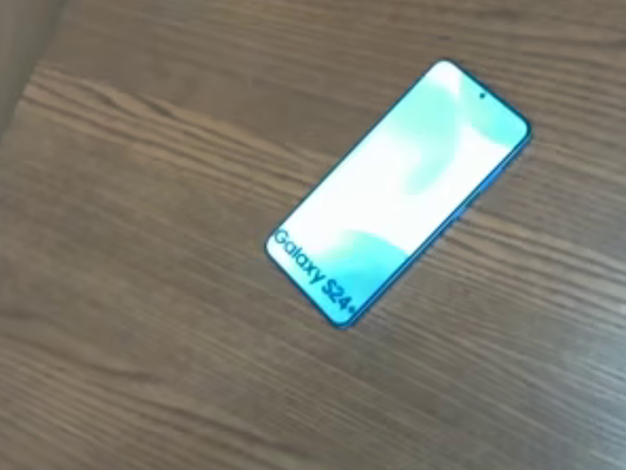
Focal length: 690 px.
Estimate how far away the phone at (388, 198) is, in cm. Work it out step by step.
True size ≈ 15.6 cm
Edge pixels: (301, 288), (490, 94)
Size in the image = √((490 − 301)² + (288 − 94)²) = 271 px
Distance from the camera = focal length × true size / size in the image = 690 × 15.6 / 271 = 39.7 cm
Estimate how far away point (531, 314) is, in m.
0.373
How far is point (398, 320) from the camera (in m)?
0.392
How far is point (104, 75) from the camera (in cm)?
48.2
